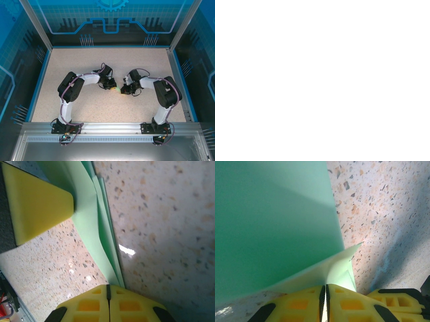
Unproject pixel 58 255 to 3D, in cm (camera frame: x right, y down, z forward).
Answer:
(-4.9, 1.4, 13.2)

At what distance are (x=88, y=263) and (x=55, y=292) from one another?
94 mm

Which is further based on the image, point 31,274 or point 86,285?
point 31,274

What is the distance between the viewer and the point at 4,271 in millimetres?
381

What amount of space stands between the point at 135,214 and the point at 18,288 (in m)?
0.358

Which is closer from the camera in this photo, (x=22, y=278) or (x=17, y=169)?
(x=17, y=169)

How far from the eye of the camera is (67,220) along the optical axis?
105mm

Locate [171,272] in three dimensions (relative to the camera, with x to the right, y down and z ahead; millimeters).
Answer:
(30, 14, 62)

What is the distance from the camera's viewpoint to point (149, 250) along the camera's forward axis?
2.62 inches

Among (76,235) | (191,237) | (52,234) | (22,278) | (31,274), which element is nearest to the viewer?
(191,237)

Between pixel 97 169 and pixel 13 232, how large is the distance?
2.08 inches

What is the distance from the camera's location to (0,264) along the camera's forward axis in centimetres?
38.3

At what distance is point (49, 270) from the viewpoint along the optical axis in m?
0.157

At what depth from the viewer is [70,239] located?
0.109 meters

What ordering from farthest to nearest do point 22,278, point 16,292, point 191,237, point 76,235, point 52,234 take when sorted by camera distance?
point 16,292 → point 22,278 → point 52,234 → point 76,235 → point 191,237

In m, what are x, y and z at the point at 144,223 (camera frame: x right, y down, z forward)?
(0.018, -0.009, 0.064)

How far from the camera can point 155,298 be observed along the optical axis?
0.236ft

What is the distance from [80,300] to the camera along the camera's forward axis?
0.069 meters

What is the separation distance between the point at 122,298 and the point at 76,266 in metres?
0.057

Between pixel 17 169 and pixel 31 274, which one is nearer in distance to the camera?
pixel 17 169

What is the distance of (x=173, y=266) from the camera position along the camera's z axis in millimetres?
61

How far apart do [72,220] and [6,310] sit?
1.943 ft
